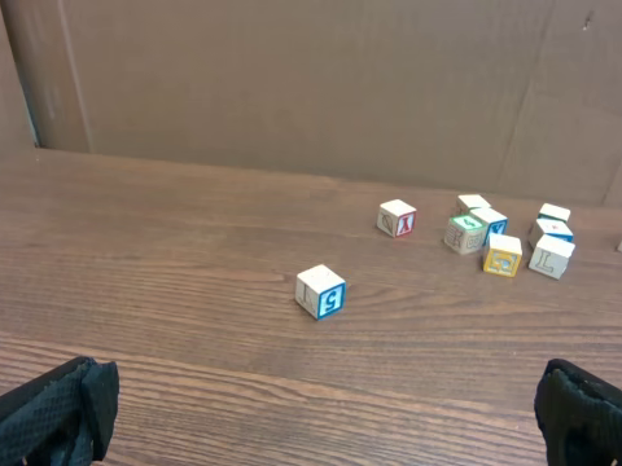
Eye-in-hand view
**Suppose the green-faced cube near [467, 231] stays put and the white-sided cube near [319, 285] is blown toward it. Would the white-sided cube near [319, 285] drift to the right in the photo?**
yes

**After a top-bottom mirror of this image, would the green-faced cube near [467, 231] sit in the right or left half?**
right

